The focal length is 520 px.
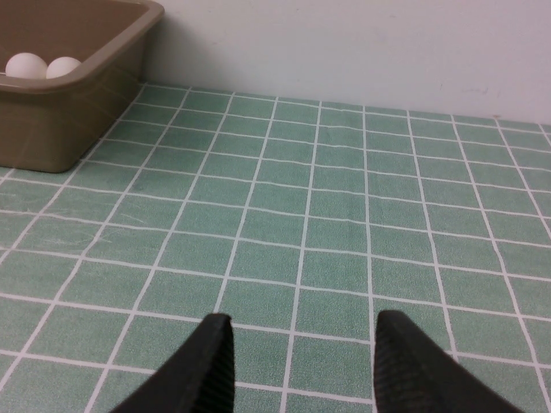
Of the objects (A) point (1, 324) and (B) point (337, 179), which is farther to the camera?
(B) point (337, 179)

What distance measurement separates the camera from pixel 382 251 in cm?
37.2

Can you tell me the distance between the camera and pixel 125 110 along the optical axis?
1.718 ft

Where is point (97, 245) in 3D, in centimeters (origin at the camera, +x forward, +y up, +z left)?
(35.7, -2.6, 12.0)

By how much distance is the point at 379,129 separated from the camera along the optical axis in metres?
0.53

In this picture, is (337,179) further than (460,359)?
Yes

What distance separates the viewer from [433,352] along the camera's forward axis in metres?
0.09

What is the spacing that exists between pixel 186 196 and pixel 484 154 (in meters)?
0.29

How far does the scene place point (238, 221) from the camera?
390mm

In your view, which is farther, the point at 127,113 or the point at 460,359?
the point at 127,113

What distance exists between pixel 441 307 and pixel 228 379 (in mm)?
253

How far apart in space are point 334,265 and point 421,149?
20.4 cm

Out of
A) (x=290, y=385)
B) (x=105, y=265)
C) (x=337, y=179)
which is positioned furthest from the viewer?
(x=337, y=179)

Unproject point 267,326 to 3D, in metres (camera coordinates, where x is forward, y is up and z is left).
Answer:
(0.307, -0.071, 0.005)

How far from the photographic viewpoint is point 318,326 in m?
0.31

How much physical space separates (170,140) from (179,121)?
3.7cm

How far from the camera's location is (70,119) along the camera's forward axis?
0.40m

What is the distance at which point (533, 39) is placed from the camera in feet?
1.69

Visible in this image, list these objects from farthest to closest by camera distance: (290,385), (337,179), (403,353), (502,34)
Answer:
(502,34) > (337,179) > (290,385) > (403,353)

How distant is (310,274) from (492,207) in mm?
183

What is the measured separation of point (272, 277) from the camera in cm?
34.3

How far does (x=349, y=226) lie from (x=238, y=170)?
0.12m

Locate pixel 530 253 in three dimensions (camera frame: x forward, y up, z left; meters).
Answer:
(0.383, -0.035, -0.190)
